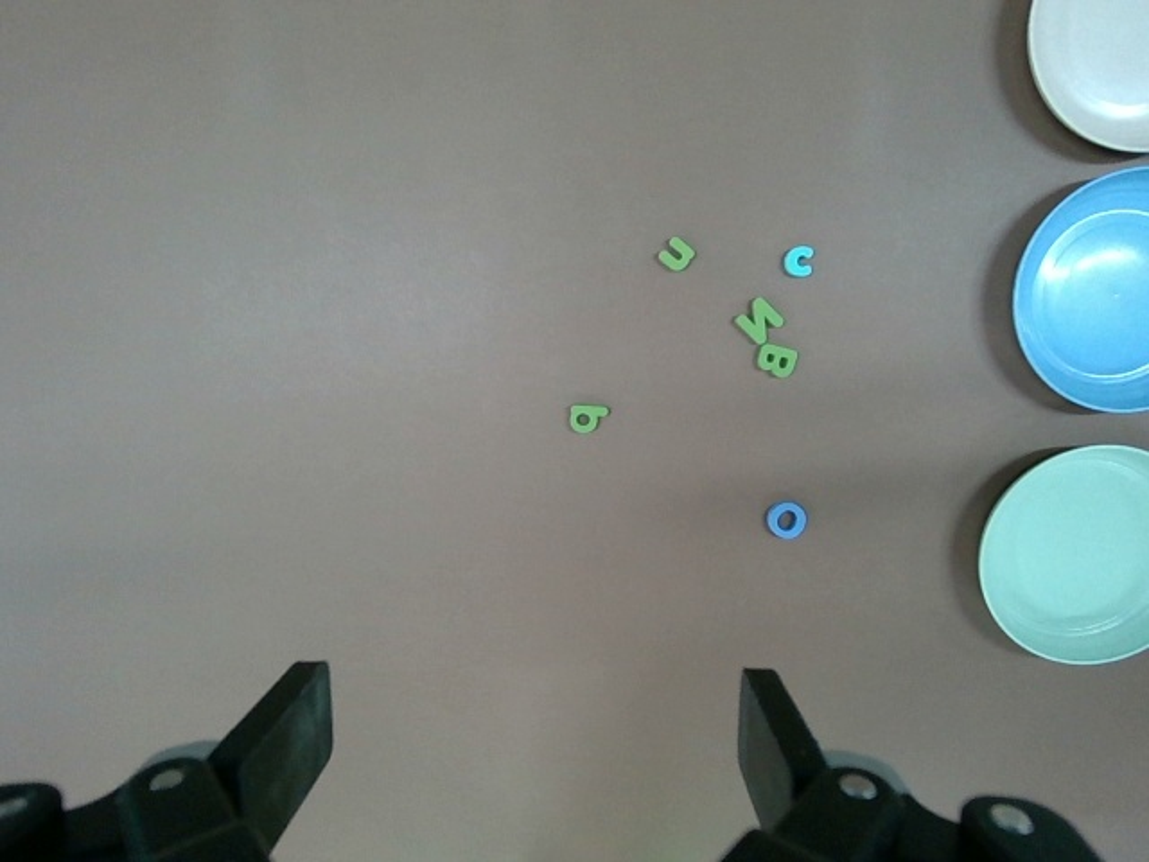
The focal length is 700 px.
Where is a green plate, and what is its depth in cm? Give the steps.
Pixel: (1067, 530)
Endpoints: (1064, 453), (1064, 661)
Apparent size = 661 - 453 = 208 px
Physical size ≈ 19.0 cm
Distance = focal length · physical size / apparent size = 700 · 19.0 / 208 = 63.9 cm
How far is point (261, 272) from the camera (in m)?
0.606
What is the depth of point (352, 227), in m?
0.599
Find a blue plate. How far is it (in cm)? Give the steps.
Pixel: (1083, 270)
Endpoints: (1081, 187), (1081, 404)
Apparent size = 404 - 187 = 217 px
Physical size ≈ 17.8 cm
Distance = focal length · physical size / apparent size = 700 · 17.8 / 217 = 57.4 cm
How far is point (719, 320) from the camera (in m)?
0.603
